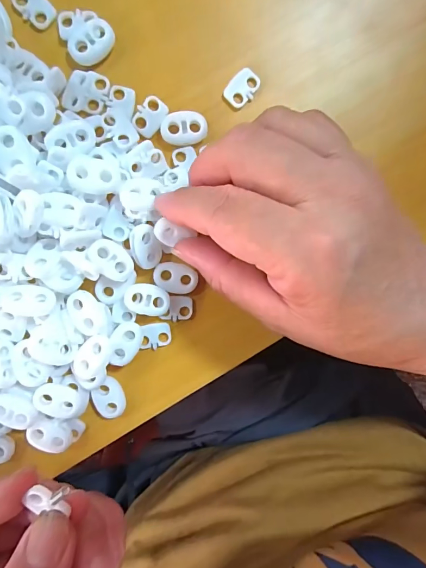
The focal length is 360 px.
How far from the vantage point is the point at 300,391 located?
265mm

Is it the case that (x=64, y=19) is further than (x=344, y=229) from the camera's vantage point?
Yes

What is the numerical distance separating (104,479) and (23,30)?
0.386 m

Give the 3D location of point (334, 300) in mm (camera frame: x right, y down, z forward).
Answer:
(42, 6, 125)

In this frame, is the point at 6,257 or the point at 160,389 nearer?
the point at 6,257

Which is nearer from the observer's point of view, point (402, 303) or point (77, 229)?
point (402, 303)

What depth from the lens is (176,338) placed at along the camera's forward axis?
190mm

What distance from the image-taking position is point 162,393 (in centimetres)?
19.5

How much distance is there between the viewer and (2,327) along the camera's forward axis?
0.547ft

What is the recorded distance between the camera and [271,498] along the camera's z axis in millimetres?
226

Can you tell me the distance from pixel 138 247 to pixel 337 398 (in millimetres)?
190

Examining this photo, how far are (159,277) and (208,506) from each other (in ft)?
0.527

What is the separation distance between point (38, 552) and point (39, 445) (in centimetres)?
5.4

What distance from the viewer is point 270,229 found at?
0.123 meters

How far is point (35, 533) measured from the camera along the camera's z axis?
134mm

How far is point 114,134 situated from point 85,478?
0.348m

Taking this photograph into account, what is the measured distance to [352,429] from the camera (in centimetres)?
25.5

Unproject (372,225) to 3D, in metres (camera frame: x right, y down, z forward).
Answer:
(0.055, -0.020, 0.126)

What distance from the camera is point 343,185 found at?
126 millimetres

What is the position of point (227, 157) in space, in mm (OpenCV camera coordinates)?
(6, -47, 134)

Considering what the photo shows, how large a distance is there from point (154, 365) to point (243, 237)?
9.7cm

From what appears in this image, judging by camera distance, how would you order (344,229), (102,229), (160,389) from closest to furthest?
(344,229), (102,229), (160,389)

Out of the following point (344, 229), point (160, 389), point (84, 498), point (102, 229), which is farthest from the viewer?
point (160, 389)
